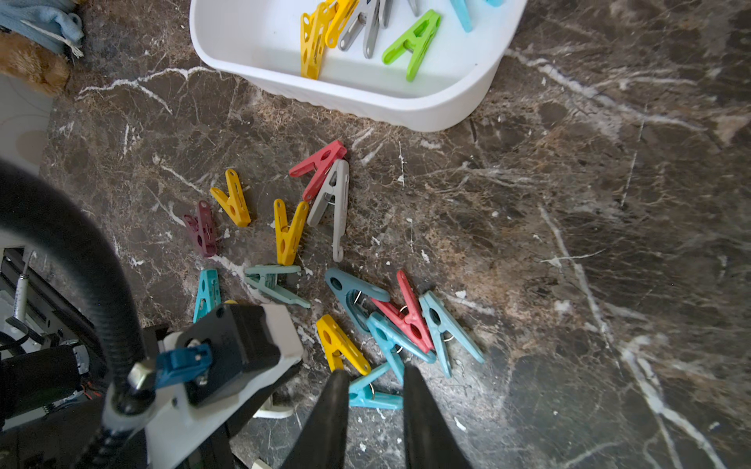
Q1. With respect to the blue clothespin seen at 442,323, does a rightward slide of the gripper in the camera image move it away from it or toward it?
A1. toward it

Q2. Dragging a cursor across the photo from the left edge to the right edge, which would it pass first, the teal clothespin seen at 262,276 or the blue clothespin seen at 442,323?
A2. the teal clothespin

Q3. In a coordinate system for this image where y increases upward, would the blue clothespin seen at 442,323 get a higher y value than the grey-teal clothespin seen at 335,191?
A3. no

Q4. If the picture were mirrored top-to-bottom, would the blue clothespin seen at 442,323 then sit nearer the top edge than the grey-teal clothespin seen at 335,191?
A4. yes

